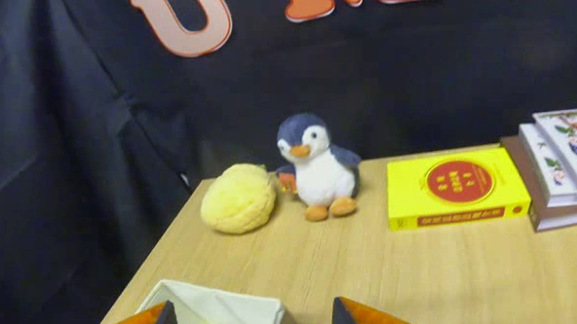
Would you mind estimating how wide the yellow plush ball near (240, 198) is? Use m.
I'd estimate 0.148 m.
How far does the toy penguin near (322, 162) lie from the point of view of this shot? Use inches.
About 23.0 in from the camera.
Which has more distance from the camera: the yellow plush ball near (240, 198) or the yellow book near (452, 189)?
Probably the yellow plush ball.
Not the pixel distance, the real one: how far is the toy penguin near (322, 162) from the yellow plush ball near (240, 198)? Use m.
Estimated: 0.180 m.
